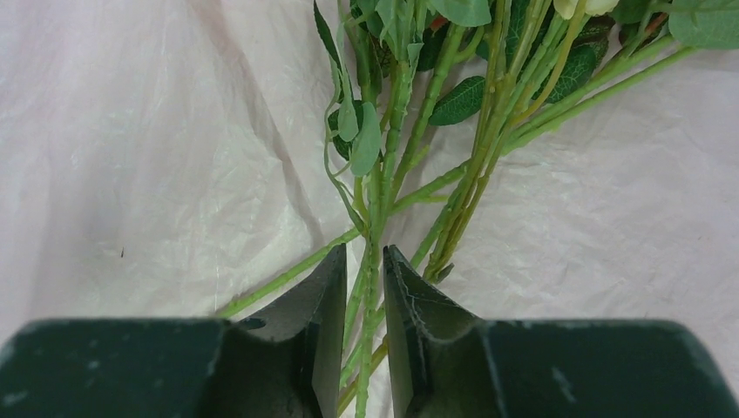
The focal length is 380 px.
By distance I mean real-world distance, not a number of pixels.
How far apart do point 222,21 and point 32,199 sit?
14.4 cm

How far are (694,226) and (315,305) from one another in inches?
7.57

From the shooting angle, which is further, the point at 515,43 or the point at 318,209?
the point at 318,209

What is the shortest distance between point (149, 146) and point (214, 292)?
8.4 centimetres

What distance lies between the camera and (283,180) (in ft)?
0.64

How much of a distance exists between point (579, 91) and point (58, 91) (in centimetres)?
26.0

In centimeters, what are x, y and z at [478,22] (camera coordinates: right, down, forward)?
(4.3, -7.3, 14.6)

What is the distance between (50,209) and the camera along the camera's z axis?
0.20 m

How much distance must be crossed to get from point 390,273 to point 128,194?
164mm

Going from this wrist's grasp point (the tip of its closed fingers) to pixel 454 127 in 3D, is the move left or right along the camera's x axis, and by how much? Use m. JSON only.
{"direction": "right", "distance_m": 0.044}

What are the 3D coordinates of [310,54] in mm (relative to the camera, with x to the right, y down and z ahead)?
(-28, -78, 188)

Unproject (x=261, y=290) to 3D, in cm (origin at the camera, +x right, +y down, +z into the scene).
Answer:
(-5.6, 4.2, 20.0)

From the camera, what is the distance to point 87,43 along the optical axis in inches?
7.68

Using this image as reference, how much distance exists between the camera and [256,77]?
0.19 m

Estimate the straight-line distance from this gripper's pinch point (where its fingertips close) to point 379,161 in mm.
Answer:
41

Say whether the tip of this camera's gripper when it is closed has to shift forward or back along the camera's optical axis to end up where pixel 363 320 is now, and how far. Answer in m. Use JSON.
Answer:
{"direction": "forward", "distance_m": 0.037}

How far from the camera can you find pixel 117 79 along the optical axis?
7.68 inches

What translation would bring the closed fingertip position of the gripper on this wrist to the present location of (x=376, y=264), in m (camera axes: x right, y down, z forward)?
(0.006, 0.009, 0.031)

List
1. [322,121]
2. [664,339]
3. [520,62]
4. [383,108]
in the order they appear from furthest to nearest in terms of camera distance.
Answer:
[322,121], [383,108], [520,62], [664,339]

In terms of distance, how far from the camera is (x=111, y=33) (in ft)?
0.63

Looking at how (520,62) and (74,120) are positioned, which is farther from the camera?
(74,120)

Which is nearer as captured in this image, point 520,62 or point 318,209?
point 520,62

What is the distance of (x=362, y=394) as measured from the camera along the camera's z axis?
0.19m

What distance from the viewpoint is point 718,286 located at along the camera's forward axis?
0.583 feet

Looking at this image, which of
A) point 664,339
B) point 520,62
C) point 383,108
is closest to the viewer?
point 664,339

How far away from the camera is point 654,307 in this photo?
0.18m

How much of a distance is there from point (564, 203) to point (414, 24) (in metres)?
0.11
